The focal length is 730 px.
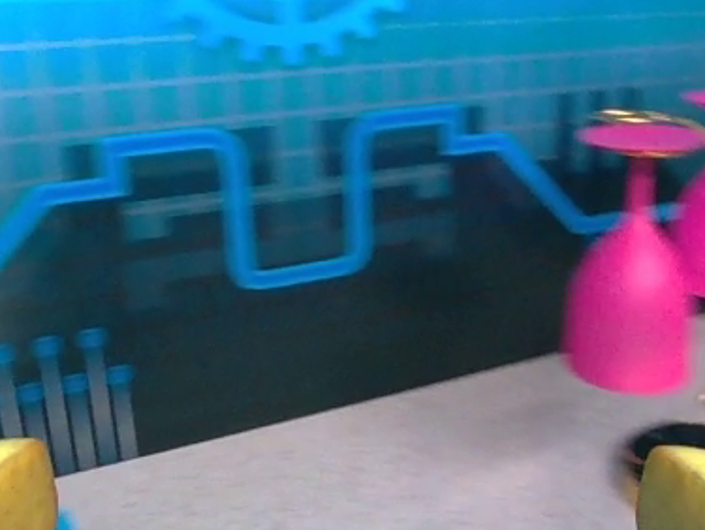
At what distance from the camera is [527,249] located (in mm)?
792

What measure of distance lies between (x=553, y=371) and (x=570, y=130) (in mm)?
260

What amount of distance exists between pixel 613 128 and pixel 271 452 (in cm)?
41.4

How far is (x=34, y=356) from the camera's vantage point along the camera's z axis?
2.024 ft

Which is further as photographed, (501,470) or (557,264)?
(557,264)

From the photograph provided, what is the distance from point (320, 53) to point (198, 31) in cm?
10.9

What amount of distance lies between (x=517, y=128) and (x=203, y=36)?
331 mm

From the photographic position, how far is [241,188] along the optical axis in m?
0.64

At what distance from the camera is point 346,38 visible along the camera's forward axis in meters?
0.64

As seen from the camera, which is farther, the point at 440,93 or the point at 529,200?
the point at 529,200

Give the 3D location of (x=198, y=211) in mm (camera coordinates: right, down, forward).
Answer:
(-135, -47, 635)

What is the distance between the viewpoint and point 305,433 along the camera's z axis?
0.71 meters

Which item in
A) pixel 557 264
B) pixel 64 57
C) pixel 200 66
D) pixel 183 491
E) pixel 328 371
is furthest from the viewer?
pixel 557 264

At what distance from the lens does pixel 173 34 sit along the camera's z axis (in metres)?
0.58

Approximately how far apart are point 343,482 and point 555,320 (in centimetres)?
33.0

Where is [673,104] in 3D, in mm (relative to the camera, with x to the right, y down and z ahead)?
(359, -180, 812)

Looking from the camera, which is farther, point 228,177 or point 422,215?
point 422,215

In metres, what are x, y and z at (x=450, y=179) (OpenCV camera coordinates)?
(0.097, -0.086, 0.728)

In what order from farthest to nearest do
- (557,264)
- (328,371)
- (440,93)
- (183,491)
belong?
(557,264) → (328,371) → (440,93) → (183,491)

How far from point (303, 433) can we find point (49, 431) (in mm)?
230

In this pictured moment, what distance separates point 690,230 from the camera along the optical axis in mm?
644

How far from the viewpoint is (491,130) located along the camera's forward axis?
0.73 m

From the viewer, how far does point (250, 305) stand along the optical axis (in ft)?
2.24
